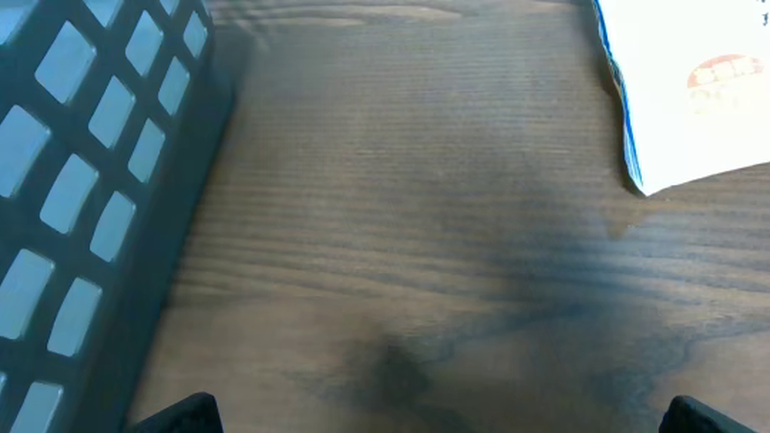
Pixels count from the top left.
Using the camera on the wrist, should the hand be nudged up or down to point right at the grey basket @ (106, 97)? up
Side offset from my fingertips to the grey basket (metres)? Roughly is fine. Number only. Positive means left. +0.12
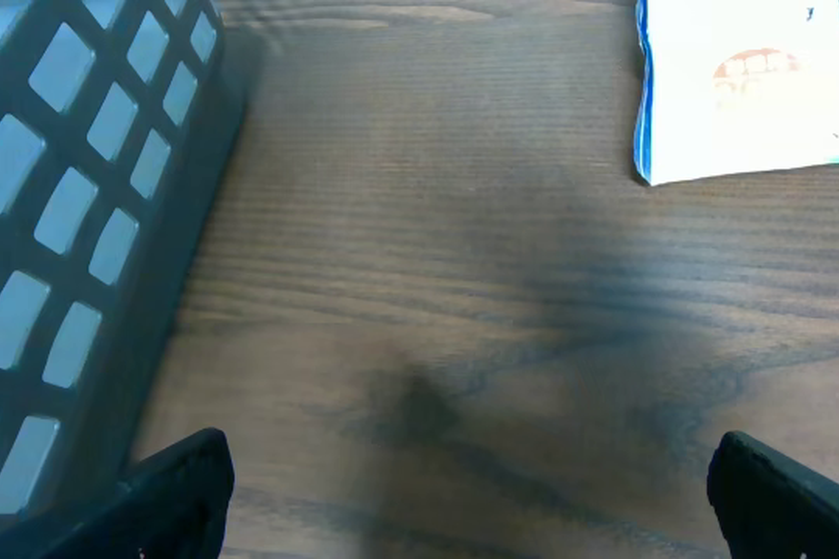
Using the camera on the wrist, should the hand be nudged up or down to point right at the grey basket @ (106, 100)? up
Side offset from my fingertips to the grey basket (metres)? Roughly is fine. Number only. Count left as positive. +0.12
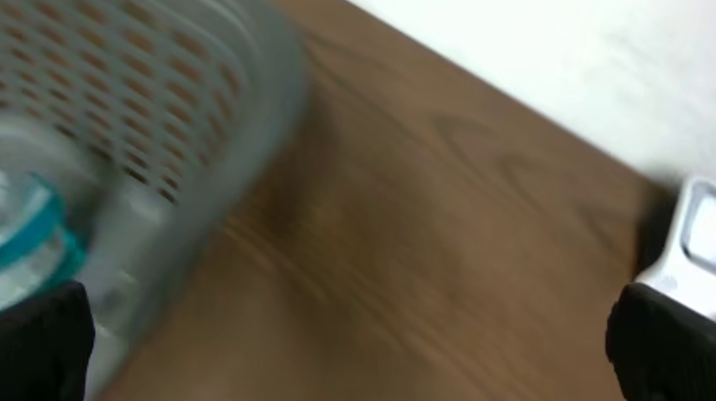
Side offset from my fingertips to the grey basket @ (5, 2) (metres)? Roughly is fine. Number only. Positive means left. +0.23
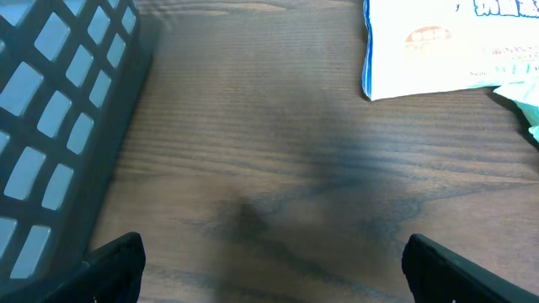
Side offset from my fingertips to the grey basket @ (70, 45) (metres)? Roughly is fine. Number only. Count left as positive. +0.12
